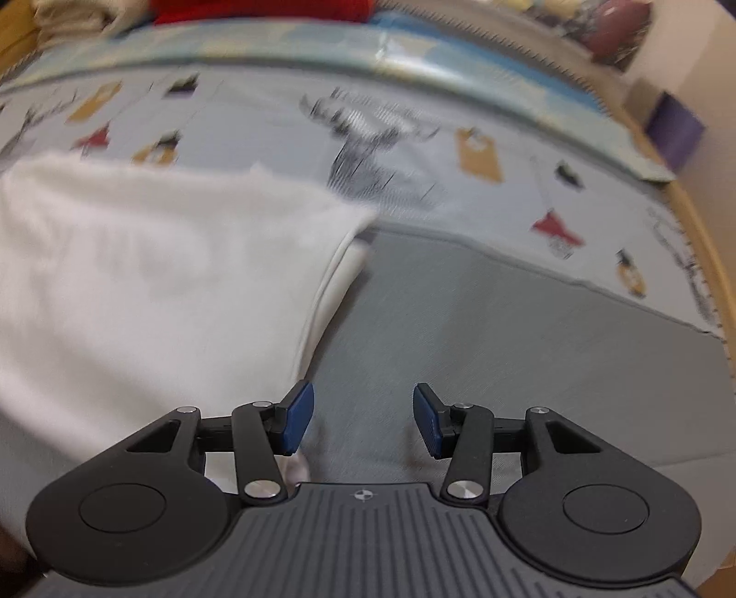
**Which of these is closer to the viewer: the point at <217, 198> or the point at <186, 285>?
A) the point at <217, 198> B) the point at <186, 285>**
B) the point at <186, 285>

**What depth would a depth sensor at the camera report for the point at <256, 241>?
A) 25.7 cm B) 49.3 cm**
A) 25.7 cm

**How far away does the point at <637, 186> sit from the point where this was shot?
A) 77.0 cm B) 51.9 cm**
B) 51.9 cm

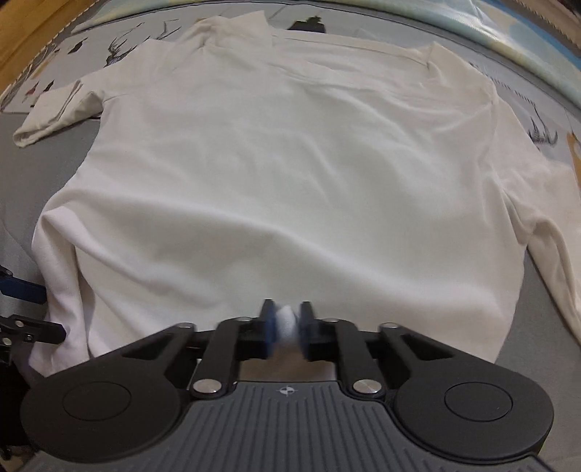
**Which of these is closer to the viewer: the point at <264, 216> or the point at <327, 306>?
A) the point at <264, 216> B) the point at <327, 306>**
B) the point at <327, 306>

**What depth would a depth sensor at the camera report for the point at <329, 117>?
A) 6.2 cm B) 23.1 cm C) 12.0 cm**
B) 23.1 cm

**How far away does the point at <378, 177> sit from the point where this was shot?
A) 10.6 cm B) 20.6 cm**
B) 20.6 cm

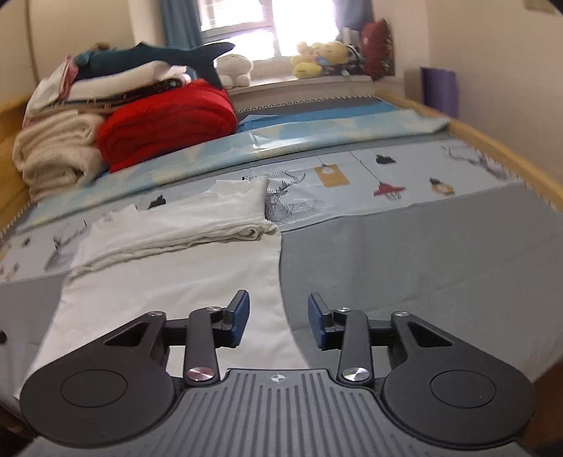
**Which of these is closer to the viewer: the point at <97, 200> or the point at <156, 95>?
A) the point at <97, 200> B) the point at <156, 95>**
A) the point at <97, 200>

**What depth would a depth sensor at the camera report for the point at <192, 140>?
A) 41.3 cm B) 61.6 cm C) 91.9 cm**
C) 91.9 cm

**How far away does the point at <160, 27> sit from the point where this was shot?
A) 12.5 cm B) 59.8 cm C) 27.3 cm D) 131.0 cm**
D) 131.0 cm

